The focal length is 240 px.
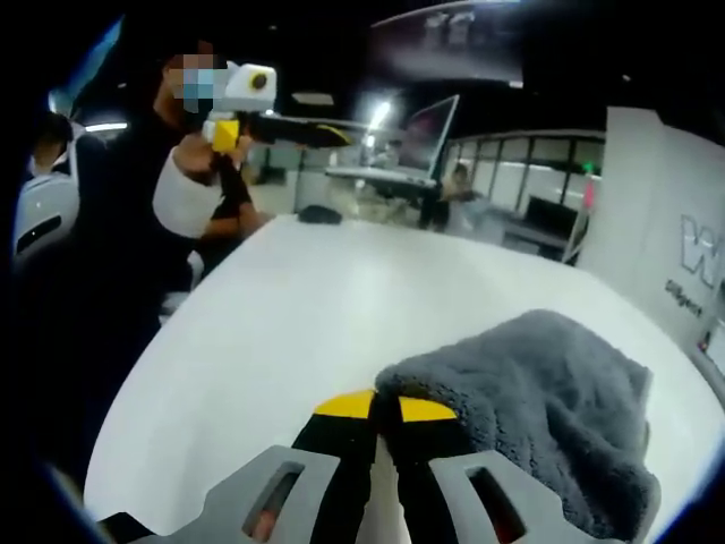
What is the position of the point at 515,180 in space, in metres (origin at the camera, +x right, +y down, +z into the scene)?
(2.601, -1.913, 3.701)

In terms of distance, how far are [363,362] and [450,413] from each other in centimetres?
10.0

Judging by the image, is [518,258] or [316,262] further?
[518,258]

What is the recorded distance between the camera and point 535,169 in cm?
319.9

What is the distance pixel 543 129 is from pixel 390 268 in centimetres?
452.7

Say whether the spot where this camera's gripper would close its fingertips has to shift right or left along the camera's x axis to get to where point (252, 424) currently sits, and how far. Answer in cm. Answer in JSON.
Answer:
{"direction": "left", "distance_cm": 8.4}

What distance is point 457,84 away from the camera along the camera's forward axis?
300.8 centimetres

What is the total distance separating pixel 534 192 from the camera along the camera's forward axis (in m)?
3.294

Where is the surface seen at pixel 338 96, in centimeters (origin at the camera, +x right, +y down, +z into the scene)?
(-69.7, -325.9, 326.0)

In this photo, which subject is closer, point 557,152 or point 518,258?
point 518,258

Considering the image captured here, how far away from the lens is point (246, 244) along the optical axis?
34.0cm

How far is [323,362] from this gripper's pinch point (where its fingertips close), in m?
0.064

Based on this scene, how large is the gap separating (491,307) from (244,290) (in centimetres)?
30.0

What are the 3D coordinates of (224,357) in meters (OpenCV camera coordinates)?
(-0.112, 0.055, 0.144)

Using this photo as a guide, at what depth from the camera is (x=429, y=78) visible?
305.5 cm

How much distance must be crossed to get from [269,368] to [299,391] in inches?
1.15

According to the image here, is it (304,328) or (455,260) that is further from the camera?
(455,260)

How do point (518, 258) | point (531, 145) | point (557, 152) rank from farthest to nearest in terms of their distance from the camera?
point (531, 145), point (557, 152), point (518, 258)

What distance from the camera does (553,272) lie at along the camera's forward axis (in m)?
0.553

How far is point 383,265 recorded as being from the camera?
1.160ft

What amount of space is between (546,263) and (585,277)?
0.244 m

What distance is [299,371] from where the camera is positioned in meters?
0.154

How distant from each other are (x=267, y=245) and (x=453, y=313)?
289mm

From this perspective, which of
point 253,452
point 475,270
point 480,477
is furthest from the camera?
point 475,270

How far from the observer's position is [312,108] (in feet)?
10.873

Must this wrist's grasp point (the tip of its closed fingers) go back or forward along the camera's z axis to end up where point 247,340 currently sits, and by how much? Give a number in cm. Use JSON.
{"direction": "forward", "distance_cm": 3.8}

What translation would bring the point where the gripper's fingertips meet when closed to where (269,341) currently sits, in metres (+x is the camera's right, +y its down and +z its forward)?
(-0.097, -0.009, 0.044)
